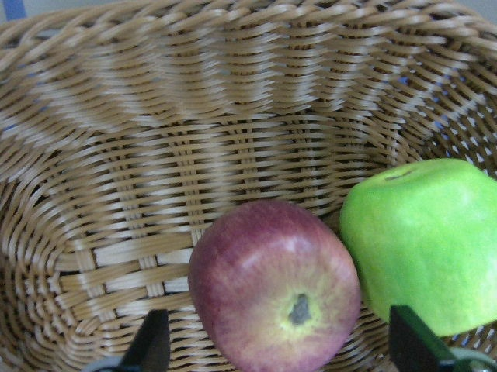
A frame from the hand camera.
**To move the view from the red apple at (273, 280) over to the green apple at (418, 222), should the frame pan right or left?**
right

**Suppose the green apple at (418, 222) stays put and the gripper edges right from the camera's view. Does the gap between them shrink?**
yes

**If the picture loses rows of pixels from its top, does the green apple at (418, 222) outlast the red apple at (273, 280)?**
no

